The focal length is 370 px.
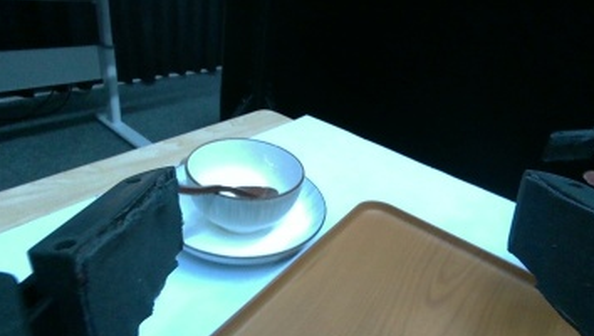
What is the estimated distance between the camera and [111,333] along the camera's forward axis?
0.07 meters

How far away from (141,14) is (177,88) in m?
0.46

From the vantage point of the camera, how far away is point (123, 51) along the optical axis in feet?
6.99

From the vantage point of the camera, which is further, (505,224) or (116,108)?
(116,108)

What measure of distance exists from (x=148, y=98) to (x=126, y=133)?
0.51 m

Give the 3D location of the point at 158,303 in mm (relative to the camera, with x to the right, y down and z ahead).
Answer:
(-112, 110, 298)

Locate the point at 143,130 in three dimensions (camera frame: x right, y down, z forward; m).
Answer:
(-0.756, -0.186, 1.829)

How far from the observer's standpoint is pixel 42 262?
2.37 inches

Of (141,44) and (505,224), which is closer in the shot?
(505,224)

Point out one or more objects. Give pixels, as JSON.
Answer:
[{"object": "bowl", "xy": [244, 182]}]

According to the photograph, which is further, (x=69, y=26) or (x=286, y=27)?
(x=69, y=26)

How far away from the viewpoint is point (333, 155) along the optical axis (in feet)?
1.88

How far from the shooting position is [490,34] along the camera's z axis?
3.309ft

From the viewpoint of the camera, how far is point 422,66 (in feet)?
3.79

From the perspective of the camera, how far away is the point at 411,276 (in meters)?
0.36

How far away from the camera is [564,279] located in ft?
0.25

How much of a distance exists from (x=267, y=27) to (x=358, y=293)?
4.380 ft

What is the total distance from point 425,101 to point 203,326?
3.515ft
